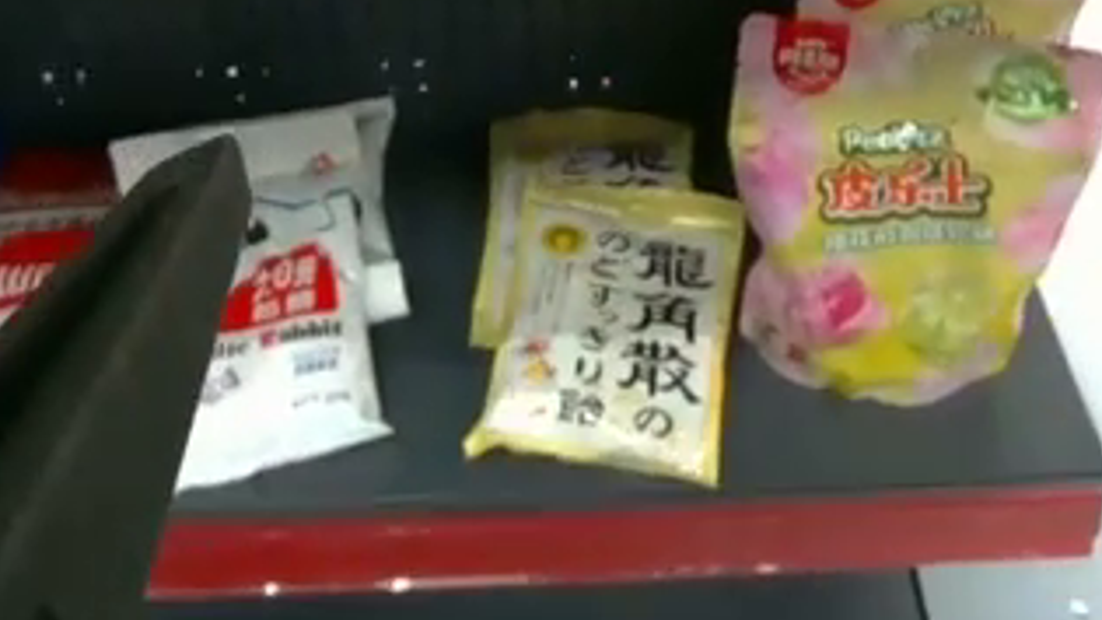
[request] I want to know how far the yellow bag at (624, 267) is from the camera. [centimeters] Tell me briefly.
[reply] The yellow bag at (624, 267) lies at roughly 66.6 centimeters from the camera.
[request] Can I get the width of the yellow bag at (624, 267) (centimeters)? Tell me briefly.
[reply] The true width of the yellow bag at (624, 267) is 11.7 centimeters.
